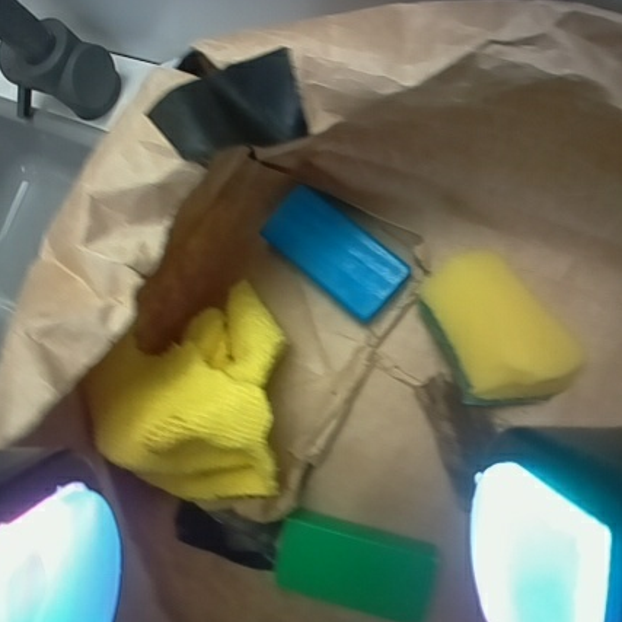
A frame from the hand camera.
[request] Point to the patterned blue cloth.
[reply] not in this picture
[request] Point to the yellow sponge.
[reply] (497,329)
[request] Is there a green block in this image? Answer yes or no.
[reply] yes
[request] I want to know how far the blue block is from the camera. Roughly is fine. Write numbers in words.
[reply] two hundred one millimetres
